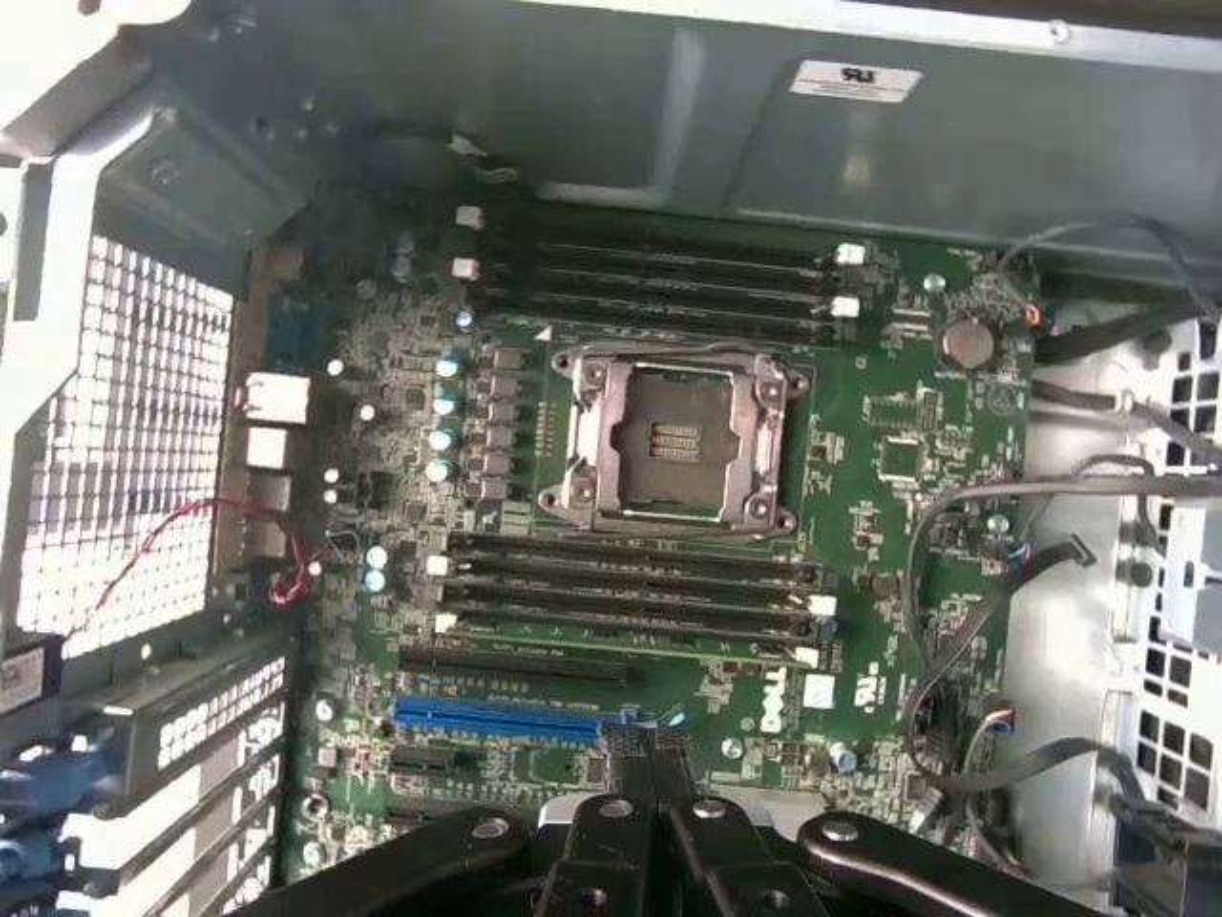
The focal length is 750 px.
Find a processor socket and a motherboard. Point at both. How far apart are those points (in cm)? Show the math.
Processor socket: pixel (676, 428), depth ≈ 30.2 cm
Motherboard: pixel (631, 453), depth ≈ 30.0 cm
Difference across the image ≈ 2.1 cm
Depth difference = 30.2 - 30.0 = 0.2 cm
Total distance = sqrt(difference across the image^2 + depth difference^2) = sqrt(2.1^2 + 0.2^2) = 2.1 cm
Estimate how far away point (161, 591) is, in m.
0.24
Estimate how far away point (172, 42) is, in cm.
17.0
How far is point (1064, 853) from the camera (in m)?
0.32
